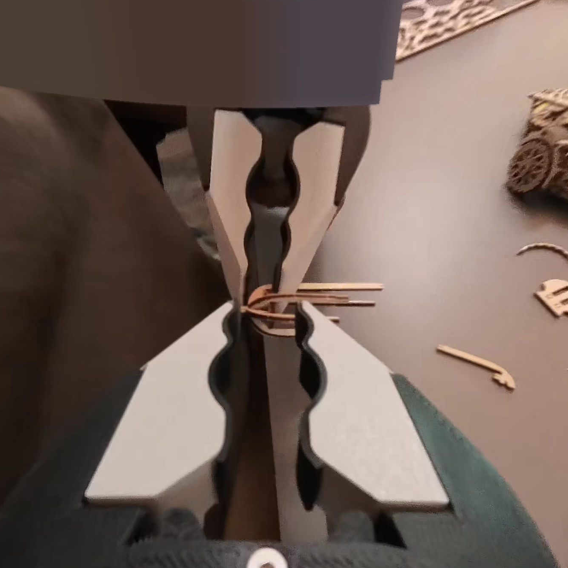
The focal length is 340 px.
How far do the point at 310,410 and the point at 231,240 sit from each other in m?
0.11

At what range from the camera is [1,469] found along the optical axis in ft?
0.38

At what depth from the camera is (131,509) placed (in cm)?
5.5

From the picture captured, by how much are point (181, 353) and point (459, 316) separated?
20.2cm

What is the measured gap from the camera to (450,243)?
0.27m

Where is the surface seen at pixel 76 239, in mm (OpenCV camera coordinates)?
(-113, -22, 188)

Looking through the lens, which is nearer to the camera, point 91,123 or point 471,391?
point 471,391

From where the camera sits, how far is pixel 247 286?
0.571ft

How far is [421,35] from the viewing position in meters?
0.42

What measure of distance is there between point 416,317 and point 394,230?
7.9 cm

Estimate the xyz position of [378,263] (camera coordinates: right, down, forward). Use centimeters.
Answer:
(7.1, -1.3, 27.0)

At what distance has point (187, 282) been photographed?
0.818 ft

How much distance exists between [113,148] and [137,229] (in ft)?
0.20

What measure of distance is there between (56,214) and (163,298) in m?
0.07

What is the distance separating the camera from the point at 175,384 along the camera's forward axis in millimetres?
85

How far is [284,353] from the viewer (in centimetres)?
24.0

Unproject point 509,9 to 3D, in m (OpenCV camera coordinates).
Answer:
(0.232, -0.277, 0.415)

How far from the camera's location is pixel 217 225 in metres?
0.18

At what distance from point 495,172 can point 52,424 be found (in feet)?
1.15
